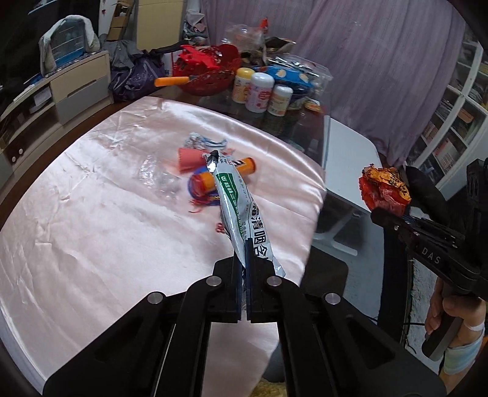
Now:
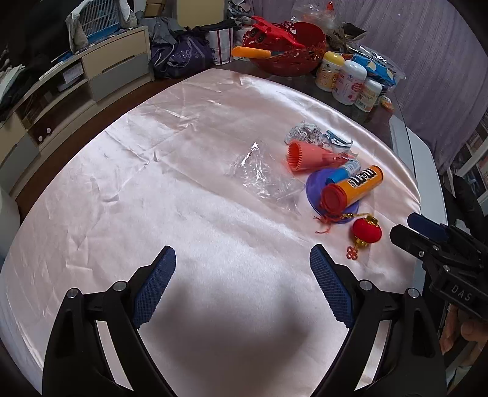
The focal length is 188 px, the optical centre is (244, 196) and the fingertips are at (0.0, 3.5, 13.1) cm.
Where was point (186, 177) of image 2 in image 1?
[109, 181]
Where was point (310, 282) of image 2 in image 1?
[180, 246]
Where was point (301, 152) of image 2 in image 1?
[180, 155]
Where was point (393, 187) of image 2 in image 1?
[285, 176]
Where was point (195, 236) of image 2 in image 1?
[110, 217]
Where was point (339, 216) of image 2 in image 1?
[207, 199]
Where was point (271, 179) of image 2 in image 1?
[157, 177]
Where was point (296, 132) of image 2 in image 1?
[186, 142]
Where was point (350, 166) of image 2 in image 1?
[221, 160]
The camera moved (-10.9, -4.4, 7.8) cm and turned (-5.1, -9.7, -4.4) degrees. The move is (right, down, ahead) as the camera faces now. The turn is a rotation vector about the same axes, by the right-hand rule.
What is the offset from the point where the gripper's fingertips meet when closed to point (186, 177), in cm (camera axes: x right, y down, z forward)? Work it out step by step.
In image 1: (109, 181)
Lens distortion: too large to triangulate
Depth by eye ≈ 20.7 cm
Right of the camera ≈ -6.7 cm
Down from the camera ≈ -2.2 cm
From the fingertips = (right, down, depth) - fingertips = (-6.7, -2.2, 20.7) - (0.0, 3.5, 13.1) = (-6.7, -5.7, 7.6) cm
Between the fingers? no
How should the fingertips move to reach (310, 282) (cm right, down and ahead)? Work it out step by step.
In image 1: (180, 246)
Lens distortion: too large to triangulate
Depth by eye ≈ 16.0 cm
Right of the camera ≈ 6.4 cm
Down from the camera ≈ 8.3 cm
From the fingertips = (right, down, depth) - fingertips = (6.4, 8.3, 16.0) - (0.0, 3.5, 13.1) = (6.4, 4.8, 2.9) cm
Between the fingers? no
